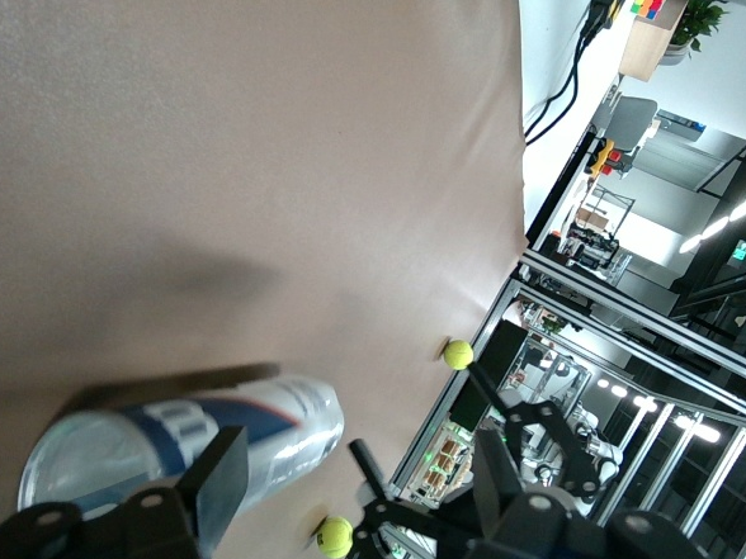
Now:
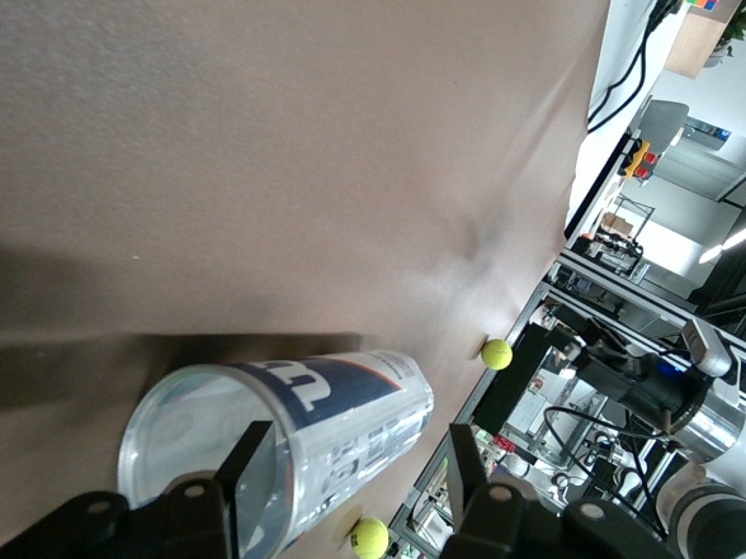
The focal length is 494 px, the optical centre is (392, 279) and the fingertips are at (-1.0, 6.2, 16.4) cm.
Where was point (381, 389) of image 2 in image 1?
[275, 426]
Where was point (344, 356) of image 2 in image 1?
[250, 390]
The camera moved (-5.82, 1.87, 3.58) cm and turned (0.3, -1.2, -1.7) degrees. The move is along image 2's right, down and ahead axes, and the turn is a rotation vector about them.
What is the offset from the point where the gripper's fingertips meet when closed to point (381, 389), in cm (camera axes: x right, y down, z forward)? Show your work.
Same point in image 1: (275, 426)
Lens distortion: small
Without the rotation = (275, 426) rotated by (-0.3, 1.2, 1.7) degrees = (281, 425)
Shift in x = 281 - 381 = -100 px
Pixels from centre = 281 - 392 = -111 px
Depth = (focal length * move right - pixels from centre * move ahead) / shift = (494 * (-5.82) - (-111) * 3.58) / (-100) = (-2875.08 - (-397.38)) / (-100) = -2477.7 / (-100) = 24.8 cm
Right of the camera = (x - centre x) * depth / focal length = (381 - 392) * 24.8 / 494 = -0.6 cm
Down from the camera = (y - centre y) * depth / focal length = (389 - 279) * 24.8 / 494 = 5.5 cm
From the fingertips = (right, down, depth) - fingertips = (-0.6, 5.5, 24.8) - (-1.0, 6.2, 16.4) = (0.4, -0.7, 8.4) cm
Would the fingertips close on that exact spot? no
